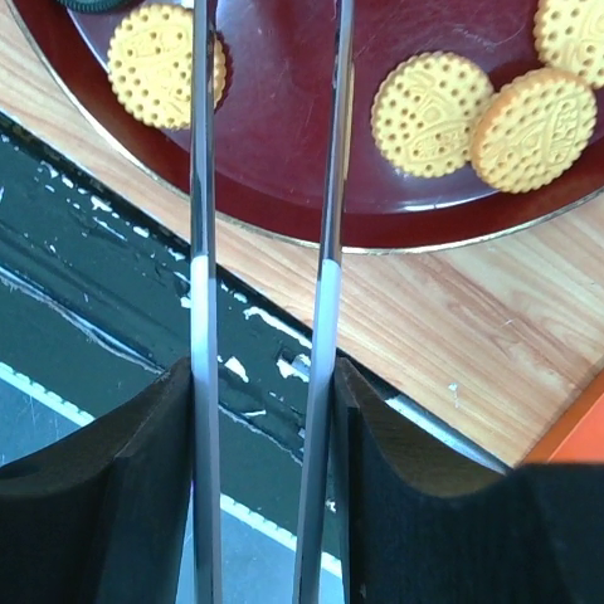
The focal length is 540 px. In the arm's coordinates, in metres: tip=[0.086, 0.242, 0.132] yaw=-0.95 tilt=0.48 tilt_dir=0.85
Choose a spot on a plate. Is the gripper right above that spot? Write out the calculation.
Plate: pixel (276, 152)
Where the gripper would land: (303, 242)
Offset right in the image ~ -0.012 m
Offset up in the image ~ 0.043 m
Image right, in the arm's axes = (cos(yaw), sin(yaw)) = (cos(-0.95), sin(-0.95)) = (0.582, -0.813)
Image up, in the arm's axes = (-sin(yaw), cos(yaw)) = (0.813, 0.582)
Move = offset right * image right + offset up * image up = -0.012 * (0.582, -0.813) + 0.043 * (0.813, 0.582) = (0.028, 0.035) m
Target = tip + move = (0.086, 0.242) + (0.028, 0.035) = (0.114, 0.277) m
Distance to move = sqrt(0.028**2 + 0.035**2) = 0.045 m
Lined up (within 0.02 m)? 0.045 >= 0.02, so no
